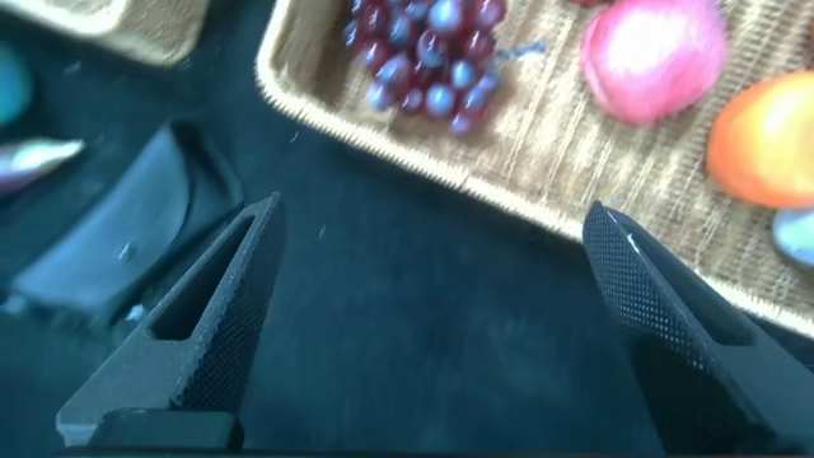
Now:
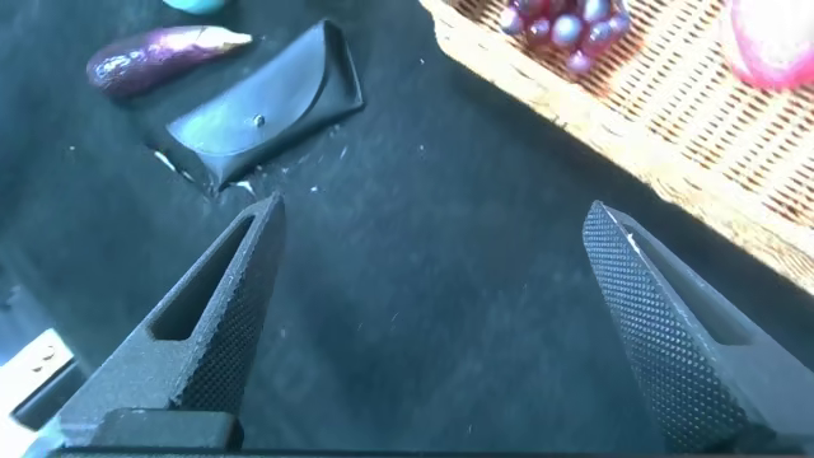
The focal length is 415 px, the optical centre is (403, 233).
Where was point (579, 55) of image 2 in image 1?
[458, 118]
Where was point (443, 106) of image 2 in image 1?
[332, 185]
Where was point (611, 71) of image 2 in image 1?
[493, 121]
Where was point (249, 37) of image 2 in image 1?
[80, 144]
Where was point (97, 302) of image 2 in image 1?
out of view
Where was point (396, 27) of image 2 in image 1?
[255, 106]
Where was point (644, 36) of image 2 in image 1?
[514, 85]
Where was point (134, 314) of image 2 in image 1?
out of view
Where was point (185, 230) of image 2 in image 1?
[81, 380]
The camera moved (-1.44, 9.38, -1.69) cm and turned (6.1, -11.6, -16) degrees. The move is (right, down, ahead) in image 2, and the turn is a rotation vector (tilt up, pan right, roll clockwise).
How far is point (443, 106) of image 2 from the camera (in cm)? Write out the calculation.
In image 1: (332, 185)
Lens distortion: small
Corrected for the turn = (332, 185) rotated by (-6.1, 11.6, 16) degrees = (425, 223)
Parallax in y = 223 - 106 = 117 px
Pixels from centre = 223 - 233 = -10 px
Depth = (focal length * move down - pixels from centre * move ahead) / parallax = (415 * 9.38 - (-10) * (-1.69)) / 117 = (3892.7 - 16.9) / 117 = 3875.8 / 117 = 33.1 cm
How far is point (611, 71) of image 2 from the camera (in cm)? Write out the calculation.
In image 1: (493, 121)
Lens distortion: small
Corrected for the turn = (493, 121) rotated by (-6.1, 11.6, 16) degrees = (606, 203)
Parallax in y = 203 - 71 = 132 px
Pixels from centre = 203 - 233 = -30 px
Depth = (focal length * move down - pixels from centre * move ahead) / parallax = (415 * 9.38 - (-30) * (-1.69)) / 132 = (3892.7 - 50.7) / 132 = 3842 / 132 = 29.1 cm
